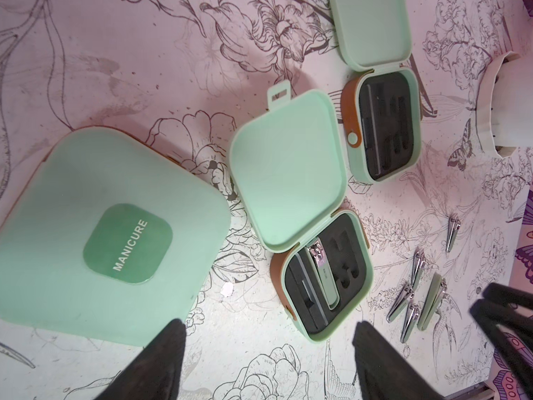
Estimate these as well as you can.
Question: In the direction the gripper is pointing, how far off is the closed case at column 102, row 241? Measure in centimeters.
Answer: 4.5cm.

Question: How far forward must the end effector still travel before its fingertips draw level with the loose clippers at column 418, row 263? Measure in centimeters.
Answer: 20.4cm.

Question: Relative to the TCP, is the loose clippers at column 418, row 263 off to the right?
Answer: Yes.

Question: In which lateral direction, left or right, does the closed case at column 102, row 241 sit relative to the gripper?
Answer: Left.

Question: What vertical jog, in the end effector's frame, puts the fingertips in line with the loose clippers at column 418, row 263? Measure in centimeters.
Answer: Down 14.3cm.

